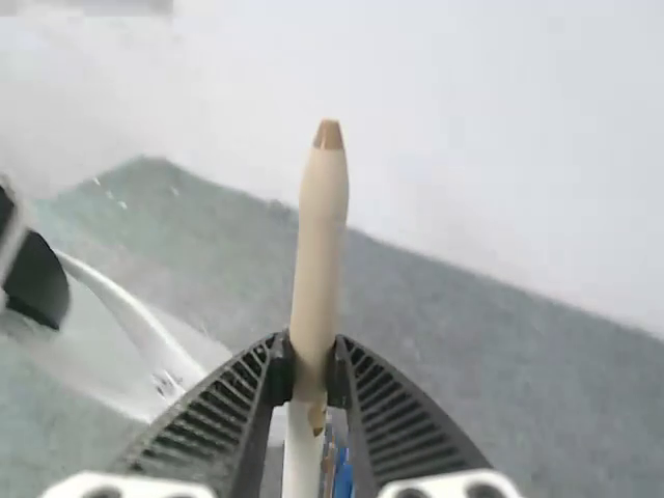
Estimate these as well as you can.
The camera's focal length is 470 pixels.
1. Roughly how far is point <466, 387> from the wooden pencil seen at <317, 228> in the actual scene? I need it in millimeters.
approximately 308 millimeters
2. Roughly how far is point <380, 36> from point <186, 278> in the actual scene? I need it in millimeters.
approximately 302 millimeters
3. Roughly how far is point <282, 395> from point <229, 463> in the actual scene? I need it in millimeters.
approximately 37 millimeters
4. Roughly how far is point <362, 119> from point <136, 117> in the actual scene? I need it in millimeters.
approximately 378 millimeters
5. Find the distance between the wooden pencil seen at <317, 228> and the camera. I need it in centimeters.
approximately 10.4 centimeters
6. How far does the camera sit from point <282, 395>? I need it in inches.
approximately 4.6 inches
